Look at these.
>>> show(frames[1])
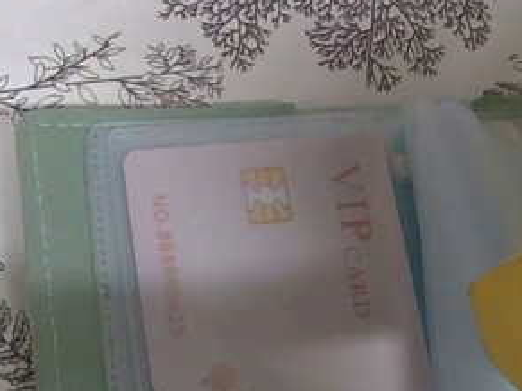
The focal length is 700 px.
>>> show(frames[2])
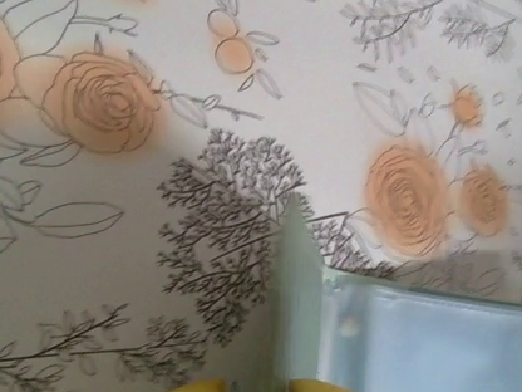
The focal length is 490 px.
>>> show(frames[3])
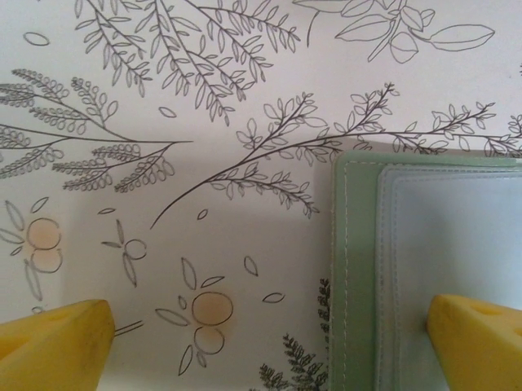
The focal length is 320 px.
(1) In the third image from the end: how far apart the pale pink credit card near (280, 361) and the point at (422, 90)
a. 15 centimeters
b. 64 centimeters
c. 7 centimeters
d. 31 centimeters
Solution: c
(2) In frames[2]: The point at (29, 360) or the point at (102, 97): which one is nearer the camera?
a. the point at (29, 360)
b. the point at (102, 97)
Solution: a
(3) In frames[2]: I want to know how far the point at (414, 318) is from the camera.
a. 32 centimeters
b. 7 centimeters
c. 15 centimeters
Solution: c
